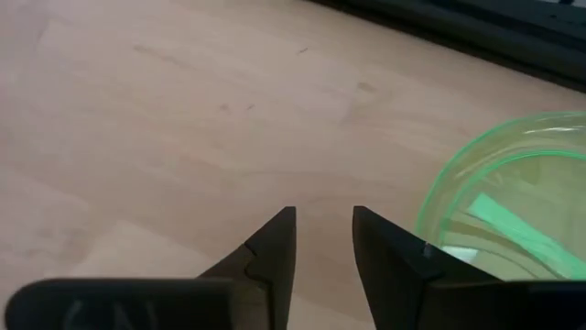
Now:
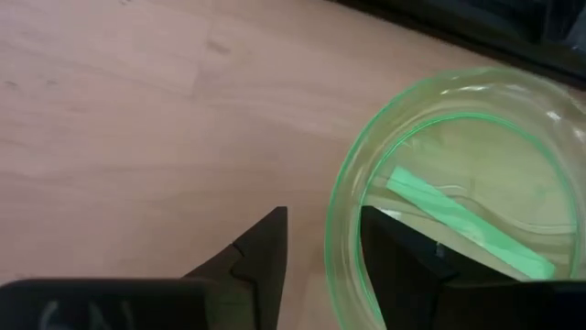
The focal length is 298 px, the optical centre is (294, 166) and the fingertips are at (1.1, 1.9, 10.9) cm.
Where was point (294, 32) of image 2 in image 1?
[428, 77]
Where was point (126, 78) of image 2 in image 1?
[298, 106]
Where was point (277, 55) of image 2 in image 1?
[413, 95]
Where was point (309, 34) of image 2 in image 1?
[440, 79]
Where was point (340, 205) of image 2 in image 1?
[424, 223]
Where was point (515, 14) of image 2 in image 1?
out of view
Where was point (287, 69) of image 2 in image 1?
[419, 106]
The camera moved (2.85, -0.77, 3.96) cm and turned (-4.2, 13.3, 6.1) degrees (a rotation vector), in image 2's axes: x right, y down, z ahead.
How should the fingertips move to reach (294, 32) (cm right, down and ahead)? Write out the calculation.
Same point in image 1: (428, 77)
Lens distortion: small
With the camera's turn undone = (428, 77) rotated by (4.2, -13.3, -6.1) degrees = (343, 50)
Parallax in x = 343 - 294 = 49 px
Pixels from centre = 343 - 294 = 49 px
Depth = (focal length * move right - pixels from centre * move ahead) / parallax = (298 * 2.85 - 49 * 3.96) / 49 = (849.3 - 194.04) / 49 = 655.26 / 49 = 13.4 cm
Right of the camera = (x - centre x) * depth / focal length = (294 - 294) * 13.4 / 298 = 0.0 cm
Down from the camera = (y - centre y) * depth / focal length = (32 - 166) * 13.4 / 298 = -6.0 cm
Offset = (right, down, depth) - fingertips = (0.0, -6.0, 13.4) - (1.1, 1.9, 10.9) = (-1.1, -7.9, 2.5) cm
Between the fingers? no
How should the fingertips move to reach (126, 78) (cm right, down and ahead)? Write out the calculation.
Same point in image 1: (298, 106)
Lens distortion: small
With the camera's turn undone = (298, 106) rotated by (4.2, -13.3, -6.1) degrees = (219, 85)
Parallax in x = 219 - 126 = 93 px
Pixels from centre = 219 - 294 = -75 px
Depth = (focal length * move right - pixels from centre * move ahead) / parallax = (298 * 2.85 - (-75) * 3.96) / 93 = (849.3 - (-297)) / 93 = 1146.3 / 93 = 12.3 cm
Right of the camera = (x - centre x) * depth / focal length = (126 - 294) * 12.3 / 298 = -6.9 cm
Down from the camera = (y - centre y) * depth / focal length = (78 - 166) * 12.3 / 298 = -3.6 cm
Offset = (right, down, depth) - fingertips = (-6.9, -3.6, 12.3) - (1.1, 1.9, 10.9) = (-8.0, -5.5, 1.4) cm
Between the fingers? no
